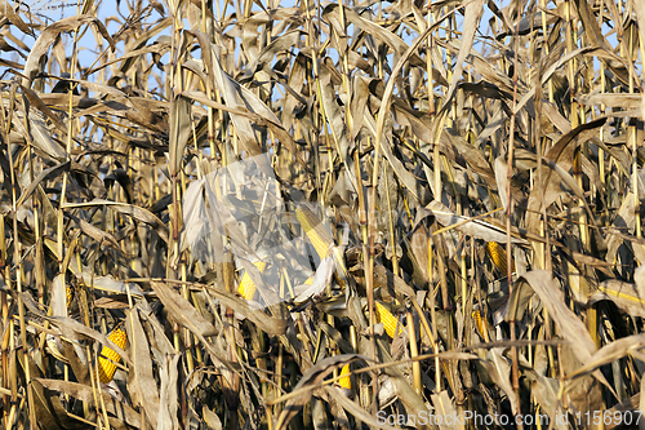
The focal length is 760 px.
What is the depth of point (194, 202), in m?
1.493
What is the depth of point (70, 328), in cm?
147.7
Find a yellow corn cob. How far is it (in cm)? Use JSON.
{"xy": [111, 355], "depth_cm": 169.0}
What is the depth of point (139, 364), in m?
1.472
